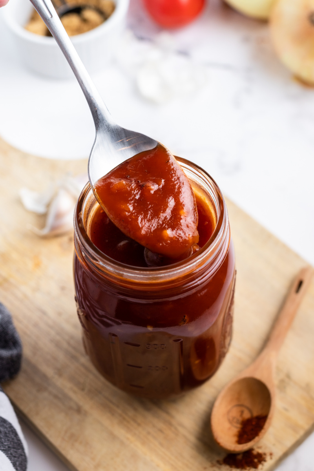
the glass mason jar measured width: 3.1 inches
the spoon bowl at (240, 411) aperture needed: 1.3 inches
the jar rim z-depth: 14.1 inches
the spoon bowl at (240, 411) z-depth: 17.7 inches
